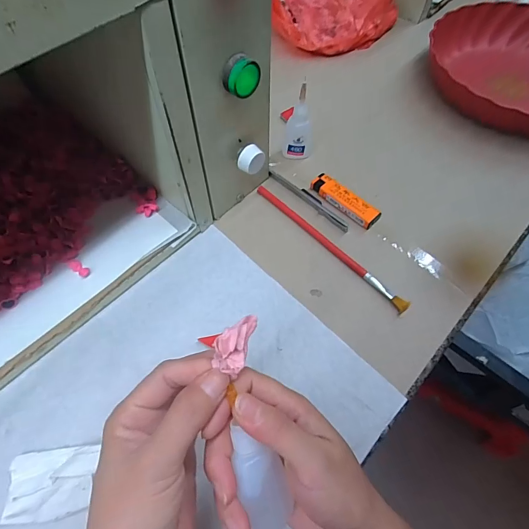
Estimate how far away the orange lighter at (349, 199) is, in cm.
39.6
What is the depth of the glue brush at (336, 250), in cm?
37.2
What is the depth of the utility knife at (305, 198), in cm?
40.4
